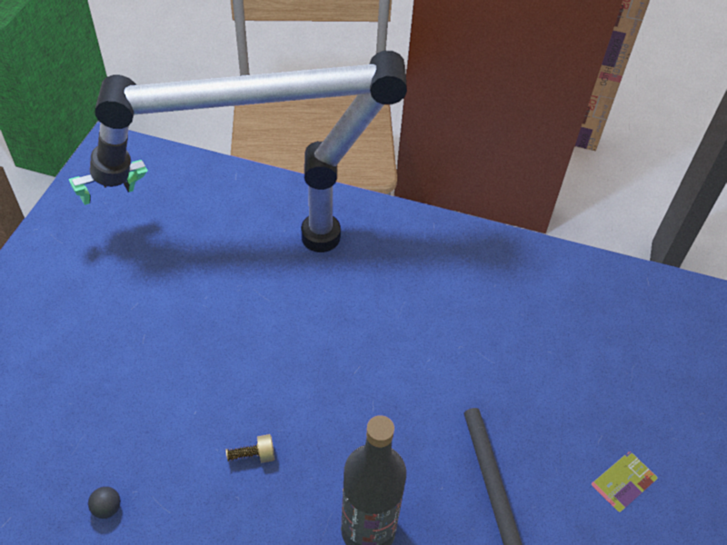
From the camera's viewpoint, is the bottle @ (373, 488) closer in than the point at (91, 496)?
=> yes
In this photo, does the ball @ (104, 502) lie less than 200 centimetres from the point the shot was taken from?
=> yes
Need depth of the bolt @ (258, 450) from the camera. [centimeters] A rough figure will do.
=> 117
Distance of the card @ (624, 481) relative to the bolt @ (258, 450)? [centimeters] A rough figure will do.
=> 53
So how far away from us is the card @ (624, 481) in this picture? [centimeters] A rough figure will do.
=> 120
